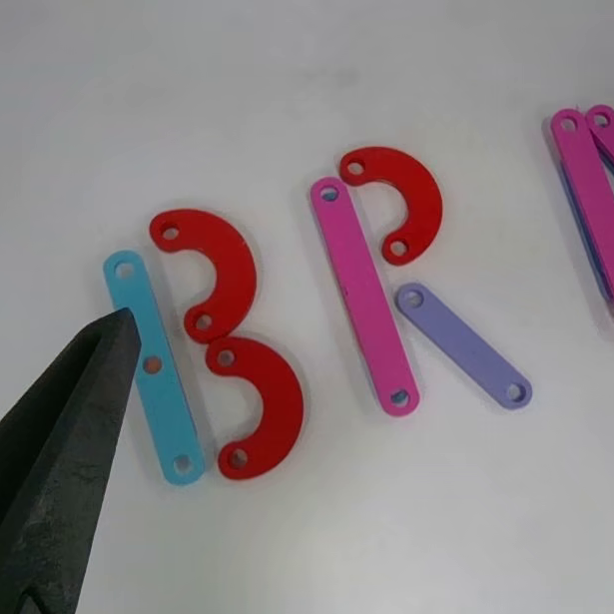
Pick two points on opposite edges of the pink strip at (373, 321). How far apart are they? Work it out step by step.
Actual size: about 13.2 cm
Opposite edges: (324, 178), (405, 415)
Size in the image = sqrt((405 - 324)^2 + (415 - 178)^2) = 250 px
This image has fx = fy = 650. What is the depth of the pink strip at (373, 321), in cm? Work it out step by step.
Depth = focal length * actual size / size in the image = 650 * 13.2 / 250 = 34.3 cm
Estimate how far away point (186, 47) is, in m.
0.362
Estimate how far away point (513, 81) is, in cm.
37.2
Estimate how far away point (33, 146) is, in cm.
34.4
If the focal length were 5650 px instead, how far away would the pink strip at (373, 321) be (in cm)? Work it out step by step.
Depth = focal length * actual size / size in the image = 5650 * 13.2 / 250 = 298.3 cm
